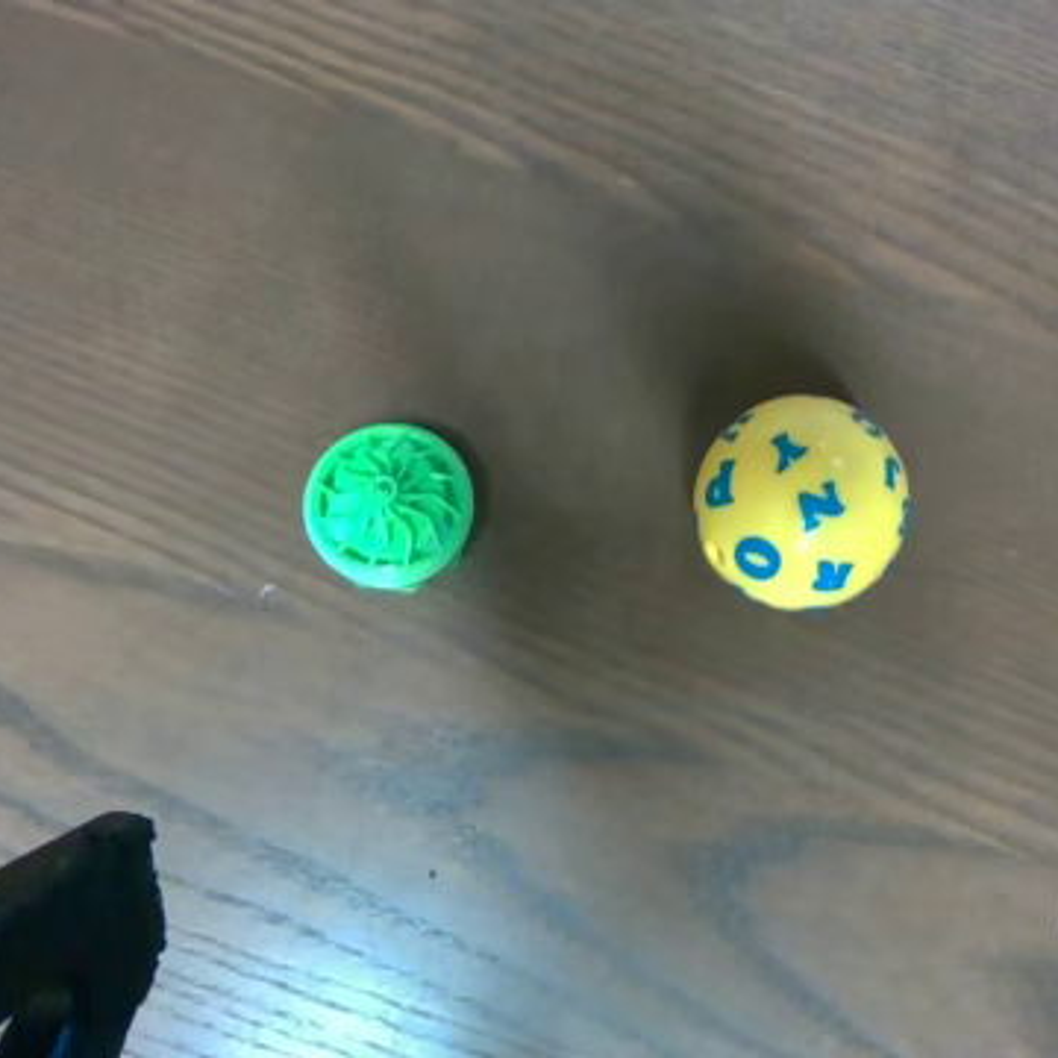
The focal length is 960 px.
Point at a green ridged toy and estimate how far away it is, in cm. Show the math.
Location: (386, 506)
Edge pixels: (304, 508), (474, 508)
Apparent size = 474 - 304 = 170 px
Actual size ≈ 5.2 cm
Distance = focal length × actual size / apparent size = 960 × 5.2 / 170 = 29.4 cm
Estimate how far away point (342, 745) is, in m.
0.301
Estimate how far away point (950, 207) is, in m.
0.365
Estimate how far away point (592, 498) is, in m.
0.326
